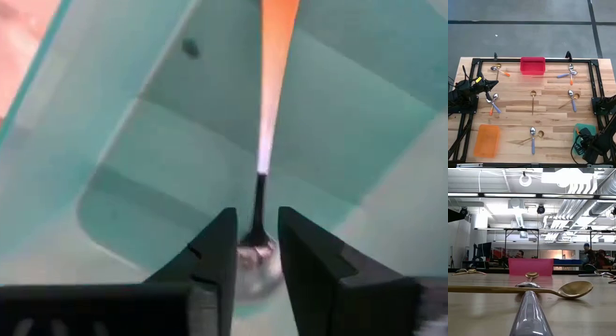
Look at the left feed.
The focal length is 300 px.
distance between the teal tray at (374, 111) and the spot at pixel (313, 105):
3 centimeters
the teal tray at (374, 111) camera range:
13 centimeters
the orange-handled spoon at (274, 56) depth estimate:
12 centimeters
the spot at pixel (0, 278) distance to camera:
16 centimeters
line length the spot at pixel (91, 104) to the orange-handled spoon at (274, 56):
8 centimeters
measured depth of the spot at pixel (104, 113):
13 centimeters
